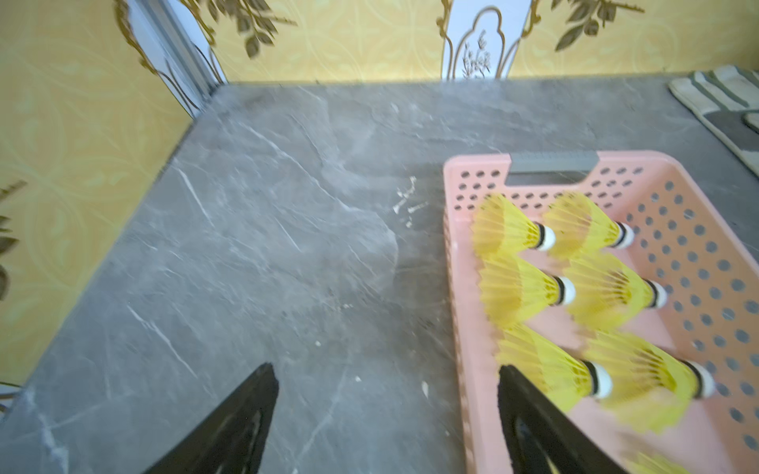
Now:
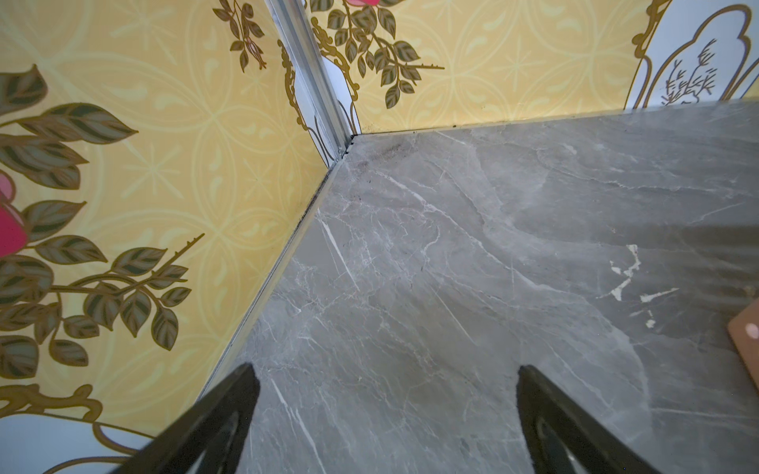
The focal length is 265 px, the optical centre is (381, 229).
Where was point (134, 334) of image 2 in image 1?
out of view
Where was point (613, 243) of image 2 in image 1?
[403, 176]
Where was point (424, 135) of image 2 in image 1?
[285, 89]
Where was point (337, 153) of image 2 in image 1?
[201, 102]
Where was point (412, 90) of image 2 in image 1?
[271, 42]
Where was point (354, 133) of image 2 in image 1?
[219, 81]
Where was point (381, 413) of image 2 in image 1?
[225, 309]
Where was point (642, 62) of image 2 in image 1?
[445, 41]
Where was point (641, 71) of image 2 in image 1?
[446, 48]
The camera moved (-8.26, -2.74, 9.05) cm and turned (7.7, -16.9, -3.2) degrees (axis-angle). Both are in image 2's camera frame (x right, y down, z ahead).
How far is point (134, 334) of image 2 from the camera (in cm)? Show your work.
In image 1: out of view, so can't triangulate
Estimated depth ~ 25.5 cm
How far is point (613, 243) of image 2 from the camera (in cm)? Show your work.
In image 1: (403, 176)
Lens distortion: small
Corrected for the turn = (403, 176) rotated by (-7.7, 16.9, 3.2) degrees = (487, 214)
Disparity in x = 487 - 613 = -126 px
Pixels from centre = 487 - 381 = 106 px
Depth = (focal length * move right - pixels from centre * move ahead) / disparity = (265 * (-8.26) - 106 * 9.05) / (-126) = (-2188.9 - 959.3) / (-126) = -3148.2 / (-126) = 25.0 cm
